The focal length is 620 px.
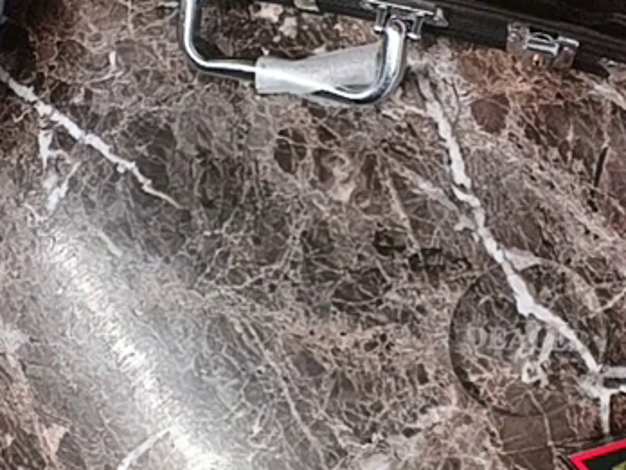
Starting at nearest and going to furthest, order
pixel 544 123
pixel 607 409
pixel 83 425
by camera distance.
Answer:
pixel 607 409, pixel 544 123, pixel 83 425

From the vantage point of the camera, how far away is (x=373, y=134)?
0.818ft

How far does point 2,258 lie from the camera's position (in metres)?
0.287

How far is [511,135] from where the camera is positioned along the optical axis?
0.235 m

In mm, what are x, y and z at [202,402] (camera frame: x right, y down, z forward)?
(-46, 70, 249)

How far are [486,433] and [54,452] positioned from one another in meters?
0.194

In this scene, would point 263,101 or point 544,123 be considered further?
point 263,101

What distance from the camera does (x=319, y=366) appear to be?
240 millimetres

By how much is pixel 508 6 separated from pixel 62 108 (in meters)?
0.217

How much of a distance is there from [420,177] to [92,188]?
0.496ft

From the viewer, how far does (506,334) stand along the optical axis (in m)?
0.224

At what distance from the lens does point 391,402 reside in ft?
0.759

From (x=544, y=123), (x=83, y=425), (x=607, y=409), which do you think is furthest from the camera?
(x=83, y=425)

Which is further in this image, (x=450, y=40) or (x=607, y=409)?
(x=450, y=40)

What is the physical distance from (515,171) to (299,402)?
0.124 metres

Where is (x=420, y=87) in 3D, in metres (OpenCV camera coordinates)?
(0.044, -0.060, 0.247)

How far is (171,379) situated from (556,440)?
0.521 ft

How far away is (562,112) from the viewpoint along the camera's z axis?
9.12 inches

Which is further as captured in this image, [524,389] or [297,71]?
[297,71]

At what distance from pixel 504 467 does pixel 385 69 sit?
0.531ft

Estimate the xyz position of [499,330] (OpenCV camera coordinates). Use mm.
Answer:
(71, 36, 225)

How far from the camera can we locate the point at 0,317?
281mm

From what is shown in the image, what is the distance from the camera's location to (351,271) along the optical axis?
0.243 meters
